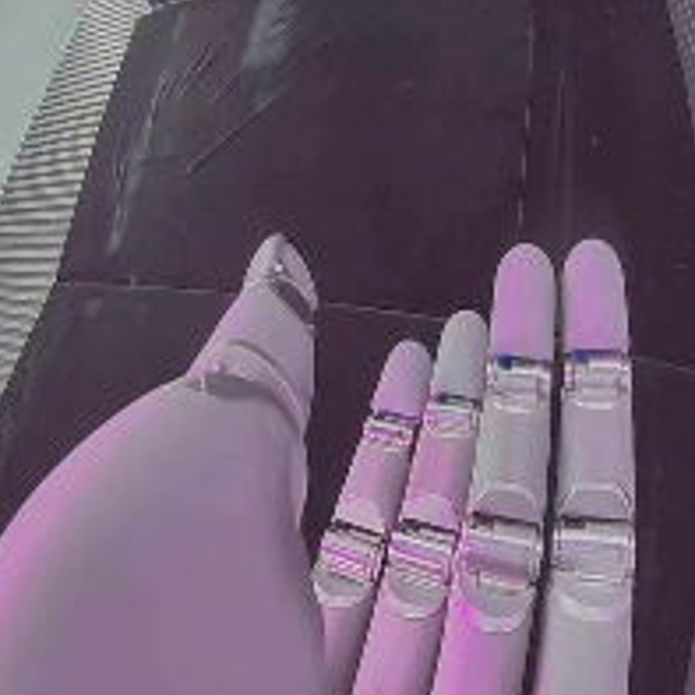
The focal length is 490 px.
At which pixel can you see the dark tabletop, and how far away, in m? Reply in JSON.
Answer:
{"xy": [354, 121], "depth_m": 0.913}

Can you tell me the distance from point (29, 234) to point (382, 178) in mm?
941

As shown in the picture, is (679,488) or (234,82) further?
(234,82)

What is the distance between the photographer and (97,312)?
911 mm

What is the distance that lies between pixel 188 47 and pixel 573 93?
878 mm

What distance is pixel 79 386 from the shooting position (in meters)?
0.865

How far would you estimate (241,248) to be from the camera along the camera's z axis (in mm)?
868

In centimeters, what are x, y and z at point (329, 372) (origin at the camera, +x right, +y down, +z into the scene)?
(-2.8, 3.1, 76.3)

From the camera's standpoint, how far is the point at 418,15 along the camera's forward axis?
99.7 centimetres

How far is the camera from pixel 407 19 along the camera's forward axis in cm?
99.5

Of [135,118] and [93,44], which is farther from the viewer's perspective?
[93,44]

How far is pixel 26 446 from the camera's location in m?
0.849

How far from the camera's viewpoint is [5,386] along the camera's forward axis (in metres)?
0.952

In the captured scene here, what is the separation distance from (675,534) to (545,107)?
0.638 m

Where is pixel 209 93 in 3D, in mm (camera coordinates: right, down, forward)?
(-295, -475, 1021)

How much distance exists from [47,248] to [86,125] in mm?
313

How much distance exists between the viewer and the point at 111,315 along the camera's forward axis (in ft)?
2.957
